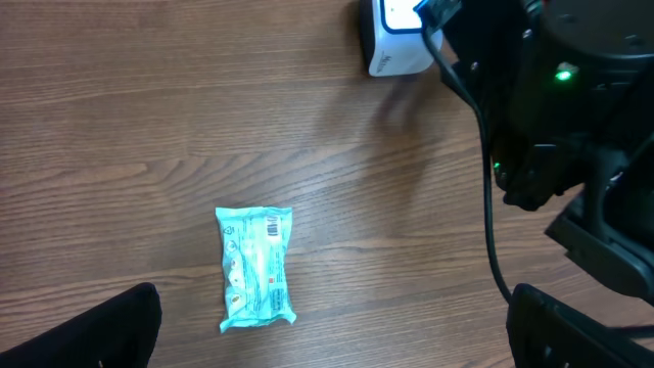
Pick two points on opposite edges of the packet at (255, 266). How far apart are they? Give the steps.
Physical span ≈ 12.8 cm
Edges: (253, 207), (258, 325)
Span in the image = sqrt((258 - 253)^2 + (325 - 207)^2) = 118 px
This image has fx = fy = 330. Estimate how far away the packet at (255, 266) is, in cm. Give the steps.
Depth = focal length * physical span / span in the image = 330 * 12.8 / 118 = 35.8 cm
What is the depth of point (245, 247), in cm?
36.2
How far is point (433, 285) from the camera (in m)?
0.410
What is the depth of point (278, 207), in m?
0.394
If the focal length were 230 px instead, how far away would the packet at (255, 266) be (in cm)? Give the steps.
Depth = focal length * physical span / span in the image = 230 * 12.8 / 118 = 24.9 cm
